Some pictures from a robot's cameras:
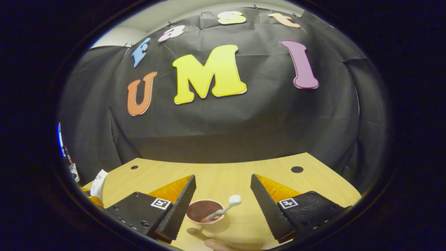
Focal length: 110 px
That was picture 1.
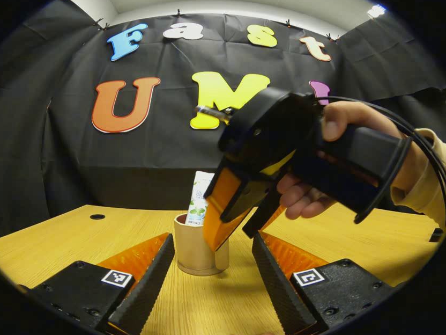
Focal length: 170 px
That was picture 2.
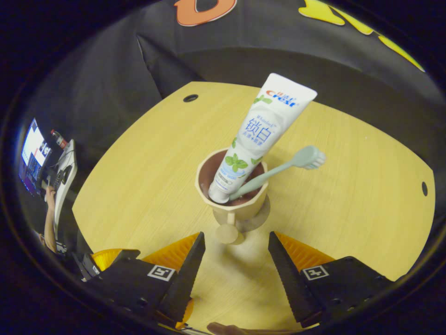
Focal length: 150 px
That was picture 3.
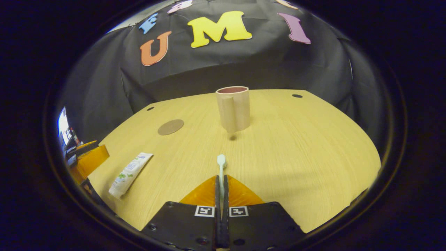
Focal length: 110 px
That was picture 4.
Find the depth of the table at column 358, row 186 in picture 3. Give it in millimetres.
210 millimeters.
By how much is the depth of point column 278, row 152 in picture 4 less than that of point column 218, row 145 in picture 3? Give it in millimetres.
144 millimeters.
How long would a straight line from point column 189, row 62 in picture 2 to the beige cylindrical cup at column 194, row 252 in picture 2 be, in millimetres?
776 millimeters.
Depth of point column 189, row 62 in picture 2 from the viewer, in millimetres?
611 millimeters.
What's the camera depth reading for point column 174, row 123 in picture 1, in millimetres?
522 millimeters.
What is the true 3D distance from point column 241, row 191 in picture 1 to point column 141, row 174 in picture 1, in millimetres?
514 millimeters.
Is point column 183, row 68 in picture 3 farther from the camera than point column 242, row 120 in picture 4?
Yes.
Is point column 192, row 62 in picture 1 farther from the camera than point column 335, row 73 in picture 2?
No.
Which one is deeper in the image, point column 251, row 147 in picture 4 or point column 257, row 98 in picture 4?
Point column 257, row 98 in picture 4.
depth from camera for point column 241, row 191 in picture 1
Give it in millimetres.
317 millimeters.
